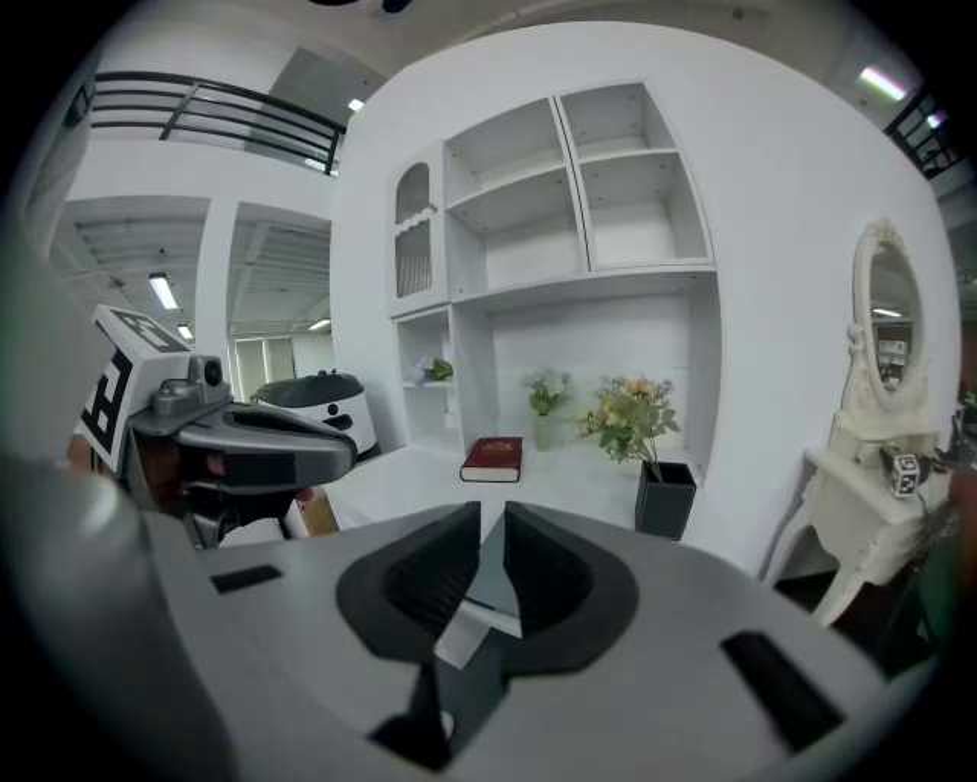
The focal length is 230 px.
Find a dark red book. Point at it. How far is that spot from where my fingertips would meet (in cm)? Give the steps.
Where the fingertips would meet: pixel (479, 499), depth ≈ 10.7 cm
Dark red book: pixel (493, 460), depth ≈ 63.1 cm
Ahead = object depth - fingertip depth = 63.1 - 10.7 = 52.4 cm
Right of the fingertips ≈ 0.7 cm
Down from the fingertips ≈ 14.1 cm
Total distance = sqrt(ahead^2 + right^2 + down^2) = sqrt(52.4^2 + 0.7^2 + 14.1^2) = 54.3 cm
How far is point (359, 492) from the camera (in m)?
0.56
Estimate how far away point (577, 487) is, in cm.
53.4
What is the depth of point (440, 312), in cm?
71.4
